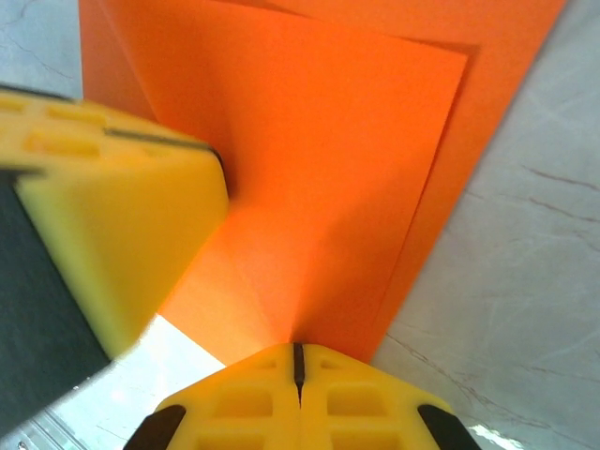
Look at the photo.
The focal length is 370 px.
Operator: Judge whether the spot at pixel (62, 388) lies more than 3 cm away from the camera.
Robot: Yes
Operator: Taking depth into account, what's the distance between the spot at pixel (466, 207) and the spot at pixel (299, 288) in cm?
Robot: 4.0 cm
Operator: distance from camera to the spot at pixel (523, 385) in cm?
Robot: 6.7 cm
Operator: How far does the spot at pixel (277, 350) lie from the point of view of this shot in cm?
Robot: 8.5 cm
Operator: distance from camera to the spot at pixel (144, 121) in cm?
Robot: 8.5 cm
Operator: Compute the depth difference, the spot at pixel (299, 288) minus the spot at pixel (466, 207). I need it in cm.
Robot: 2.3 cm
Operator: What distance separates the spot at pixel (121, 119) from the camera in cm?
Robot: 8.0 cm
